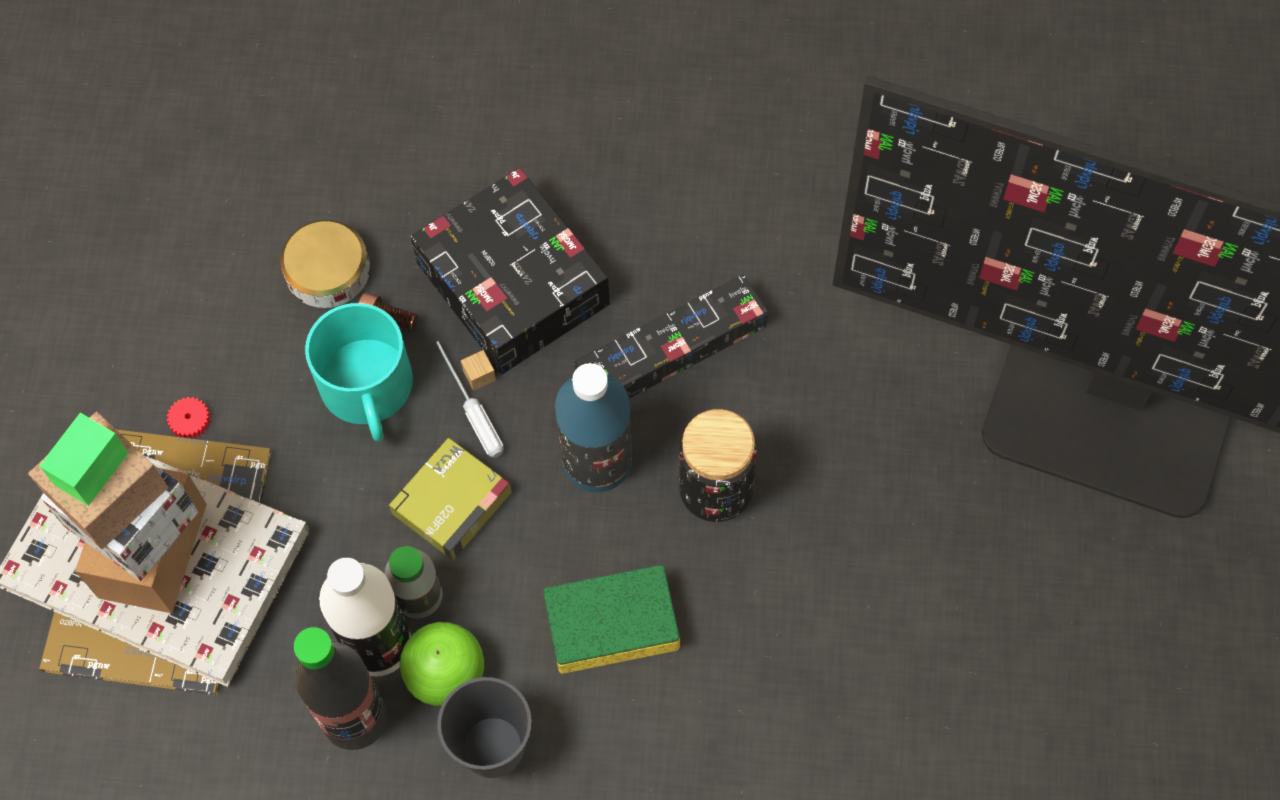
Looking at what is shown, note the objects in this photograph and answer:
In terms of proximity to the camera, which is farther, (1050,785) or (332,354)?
(332,354)

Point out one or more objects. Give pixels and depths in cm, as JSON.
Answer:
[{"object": "cup", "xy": [485, 726], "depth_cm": 182.3}, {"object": "monitor", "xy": [1073, 289], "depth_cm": 175.3}]

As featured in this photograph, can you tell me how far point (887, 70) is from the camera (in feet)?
6.887

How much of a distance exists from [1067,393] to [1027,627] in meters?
0.238

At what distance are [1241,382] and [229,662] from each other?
37.10 inches

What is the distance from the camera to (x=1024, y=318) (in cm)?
183.2

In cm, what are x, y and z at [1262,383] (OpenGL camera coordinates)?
(55.1, 1.5, -177.6)

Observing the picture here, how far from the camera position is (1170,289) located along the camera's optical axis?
1693 millimetres

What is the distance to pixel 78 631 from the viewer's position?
185.7 centimetres

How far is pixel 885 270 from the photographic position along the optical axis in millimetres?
1849

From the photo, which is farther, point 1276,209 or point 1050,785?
point 1050,785

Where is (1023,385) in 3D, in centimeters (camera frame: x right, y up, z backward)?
(37.1, 1.4, -194.3)

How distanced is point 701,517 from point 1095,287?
425 mm

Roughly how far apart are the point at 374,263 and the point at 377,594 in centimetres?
43.3

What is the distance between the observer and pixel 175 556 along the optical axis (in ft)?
5.954

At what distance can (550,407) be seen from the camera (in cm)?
195.2

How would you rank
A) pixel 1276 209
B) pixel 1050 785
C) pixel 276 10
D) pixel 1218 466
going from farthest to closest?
pixel 276 10, pixel 1218 466, pixel 1050 785, pixel 1276 209

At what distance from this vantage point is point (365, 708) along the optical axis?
1.737 m
